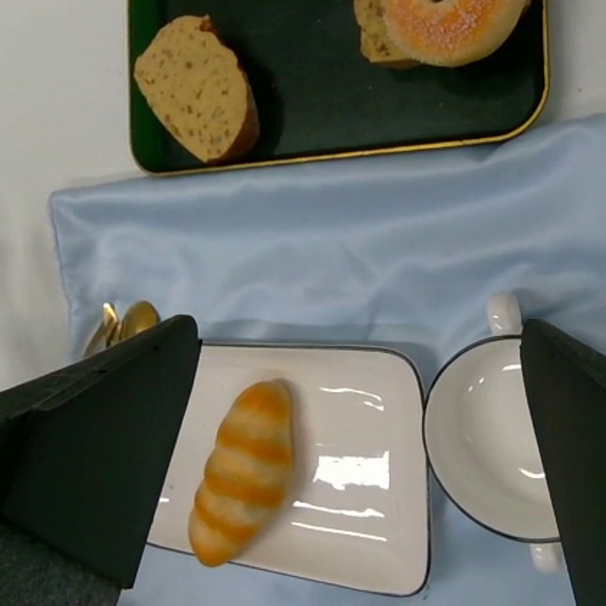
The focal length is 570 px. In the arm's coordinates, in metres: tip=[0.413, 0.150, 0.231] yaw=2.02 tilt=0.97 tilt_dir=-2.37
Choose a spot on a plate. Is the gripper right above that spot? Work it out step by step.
Plate: at (353, 484)
Spot straight below the gripper: (501, 300)
Error right in the picture ≈ -0.100 m
Error up in the picture ≈ -0.123 m
Picture right, in the arm's axes = (cos(yaw), sin(yaw)) = (cos(2.02), sin(2.02)) = (-0.434, 0.901)
Picture up, in the arm's axes = (-sin(yaw), cos(yaw)) = (-0.901, -0.434)
Move = error right * picture right + error up * picture up = -0.100 * (-0.434, 0.901) + (-0.123) * (-0.901, -0.434) = (0.154, -0.037) m
Goal = tip + move = (0.413, 0.150) + (0.154, -0.037) = (0.567, 0.113) m
Distance to move = sqrt(0.154^2 + (-0.037)^2) = 0.158 m
Lined up (within 0.02 m)? 0.158 >= 0.02, so no
